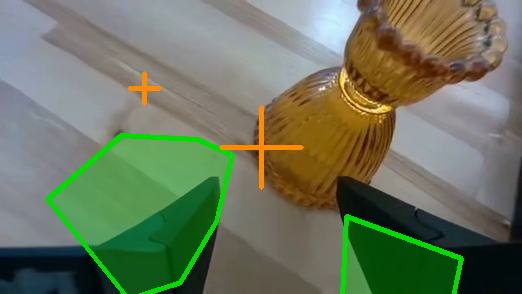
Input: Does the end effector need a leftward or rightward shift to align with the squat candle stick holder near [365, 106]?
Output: right
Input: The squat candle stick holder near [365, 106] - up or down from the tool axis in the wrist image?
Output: up
